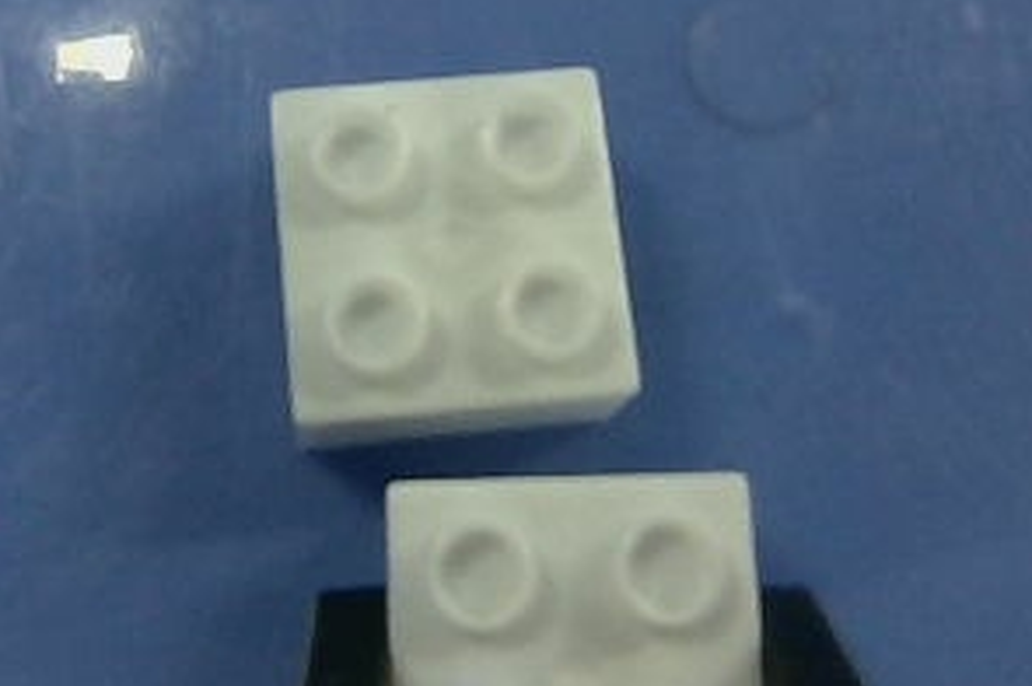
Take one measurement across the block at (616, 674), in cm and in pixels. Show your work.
Physical span ≈ 3.1 cm
Edges: (392, 680), (756, 671)
Apparent span = √((756 − 392)² + (680 − 671)²) = 364 px
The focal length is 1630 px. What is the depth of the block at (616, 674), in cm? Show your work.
Depth = focal length × physical span / apparent span = 1630 × 3.1 / 364 = 13.9 cm
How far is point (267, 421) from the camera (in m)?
0.17
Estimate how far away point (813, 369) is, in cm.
17.2
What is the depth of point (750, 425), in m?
0.17
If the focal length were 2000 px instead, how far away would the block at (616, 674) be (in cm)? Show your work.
Depth = focal length × physical span / apparent span = 2000 × 3.1 / 364 = 17.0 cm
